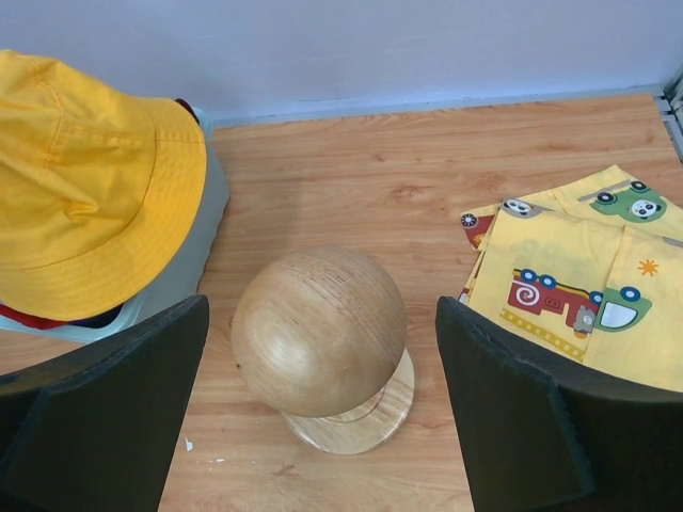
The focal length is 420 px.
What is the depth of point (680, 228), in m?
0.489
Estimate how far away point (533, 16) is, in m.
0.539
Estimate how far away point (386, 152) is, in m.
0.618
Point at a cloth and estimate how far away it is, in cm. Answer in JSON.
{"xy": [577, 272], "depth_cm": 48.1}
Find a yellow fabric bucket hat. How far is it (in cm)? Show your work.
Pixel: (102, 165)
Opposite edges: (102, 83), (102, 312)
Span in the image = 312 - 83 = 229 px
True span: about 20.4 cm
Distance from the camera = focal length * true span / span in the image = 420 * 20.4 / 229 = 37.4 cm
